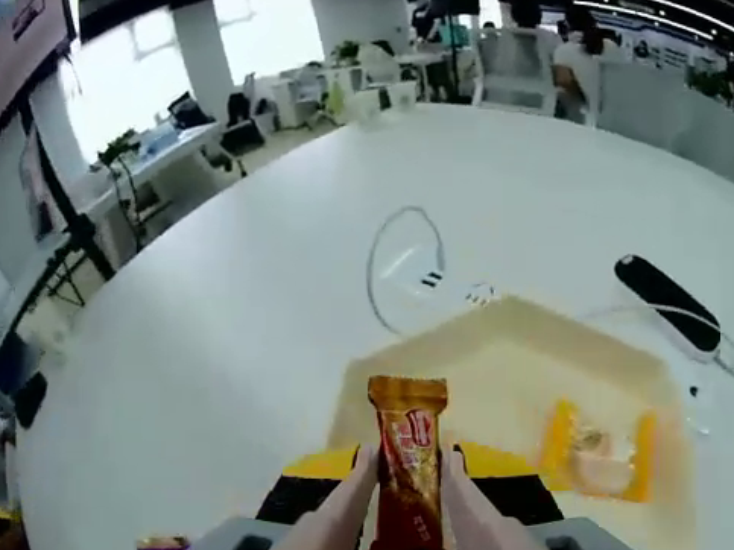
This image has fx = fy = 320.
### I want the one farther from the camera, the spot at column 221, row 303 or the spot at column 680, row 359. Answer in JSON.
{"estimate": "spot at column 221, row 303"}

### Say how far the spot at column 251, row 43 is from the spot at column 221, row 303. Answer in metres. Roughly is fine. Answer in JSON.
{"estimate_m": 5.08}

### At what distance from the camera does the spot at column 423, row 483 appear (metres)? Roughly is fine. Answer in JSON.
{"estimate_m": 0.10}

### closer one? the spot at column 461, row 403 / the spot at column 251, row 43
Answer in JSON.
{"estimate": "spot at column 461, row 403"}

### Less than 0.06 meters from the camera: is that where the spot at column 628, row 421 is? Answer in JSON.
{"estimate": false}

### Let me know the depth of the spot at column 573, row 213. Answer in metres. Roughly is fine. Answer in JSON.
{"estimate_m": 0.30}

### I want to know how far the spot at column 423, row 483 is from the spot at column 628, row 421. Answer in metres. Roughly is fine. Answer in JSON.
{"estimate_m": 0.12}

